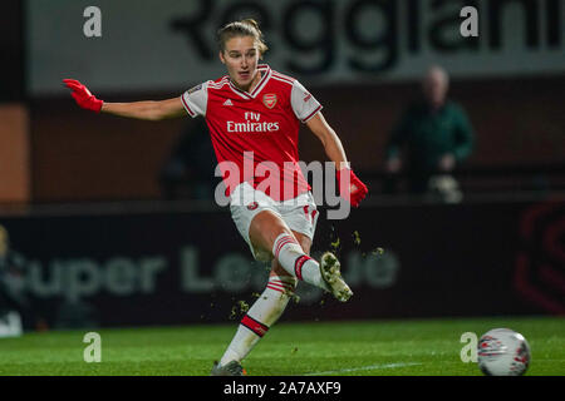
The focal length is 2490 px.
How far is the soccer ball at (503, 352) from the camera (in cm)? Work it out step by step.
Edges: (477, 353), (530, 353)
Physical span ~ 28.2 cm
Span in the image = 530 - 477 = 53 px
Depth = focal length * physical span / span in the image = 2490 * 28.2 / 53 = 1324.9 cm
